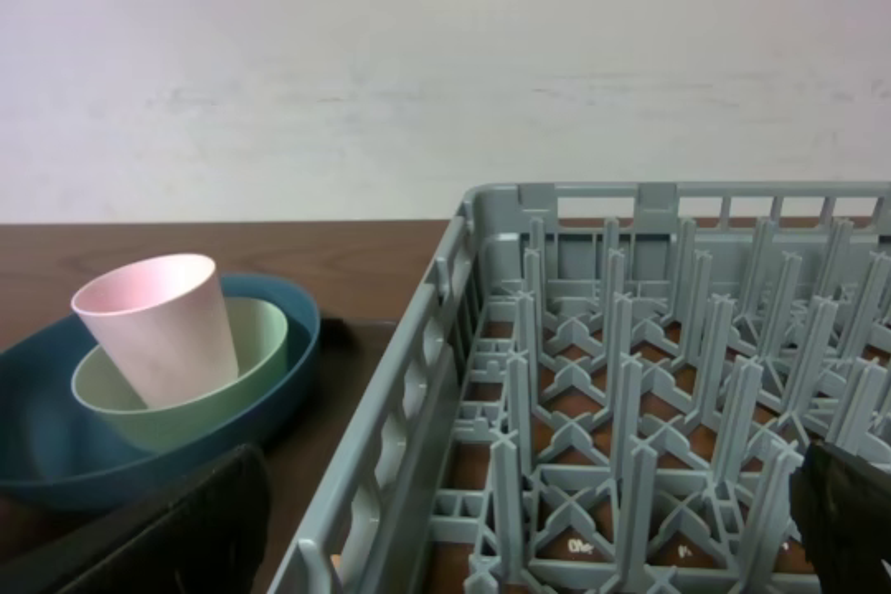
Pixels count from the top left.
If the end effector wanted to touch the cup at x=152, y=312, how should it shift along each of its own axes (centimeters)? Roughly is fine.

Left 21cm / down 6cm / forward 19cm.

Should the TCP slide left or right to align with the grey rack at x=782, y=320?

Right.

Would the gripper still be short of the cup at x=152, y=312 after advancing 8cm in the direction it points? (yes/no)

Yes.

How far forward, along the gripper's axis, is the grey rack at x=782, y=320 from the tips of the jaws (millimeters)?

243mm.

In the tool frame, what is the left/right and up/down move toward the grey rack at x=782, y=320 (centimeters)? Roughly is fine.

Right 17cm / down 9cm.

